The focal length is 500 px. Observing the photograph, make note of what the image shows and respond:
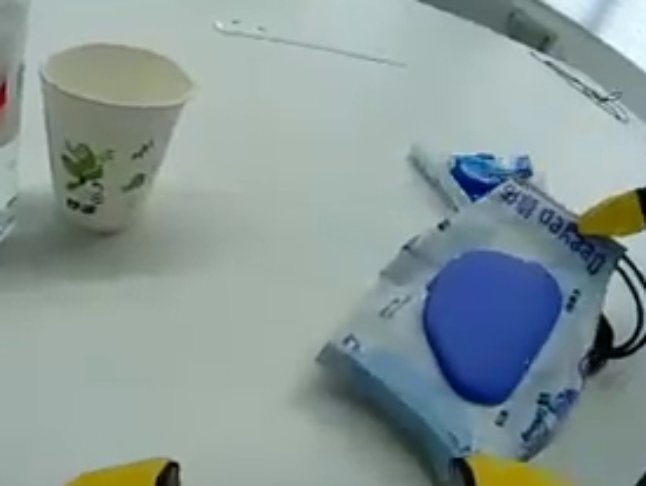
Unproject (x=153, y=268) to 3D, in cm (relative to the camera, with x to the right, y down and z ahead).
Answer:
(-8.5, 1.3, 23.8)

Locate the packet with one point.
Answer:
(487, 172)

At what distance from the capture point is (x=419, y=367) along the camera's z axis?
231mm

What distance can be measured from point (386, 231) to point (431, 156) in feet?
0.408

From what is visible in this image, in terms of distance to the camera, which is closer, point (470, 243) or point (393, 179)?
point (470, 243)

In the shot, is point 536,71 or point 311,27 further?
point 536,71

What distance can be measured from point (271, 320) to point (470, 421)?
0.359 feet

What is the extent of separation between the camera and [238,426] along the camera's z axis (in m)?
0.193

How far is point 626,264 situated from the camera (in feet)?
1.567

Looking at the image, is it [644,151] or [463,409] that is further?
[644,151]

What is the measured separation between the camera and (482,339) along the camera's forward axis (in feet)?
0.807

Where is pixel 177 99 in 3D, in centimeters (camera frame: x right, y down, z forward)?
(-6.4, -6.3, 20.7)

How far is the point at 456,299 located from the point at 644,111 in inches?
102.48

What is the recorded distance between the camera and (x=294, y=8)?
721 mm

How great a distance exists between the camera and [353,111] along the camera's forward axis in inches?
18.77

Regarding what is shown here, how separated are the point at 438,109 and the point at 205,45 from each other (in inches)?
11.40

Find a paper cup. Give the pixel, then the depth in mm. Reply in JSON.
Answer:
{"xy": [109, 135], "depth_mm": 198}

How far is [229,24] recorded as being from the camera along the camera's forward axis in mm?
549

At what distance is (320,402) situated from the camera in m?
0.217
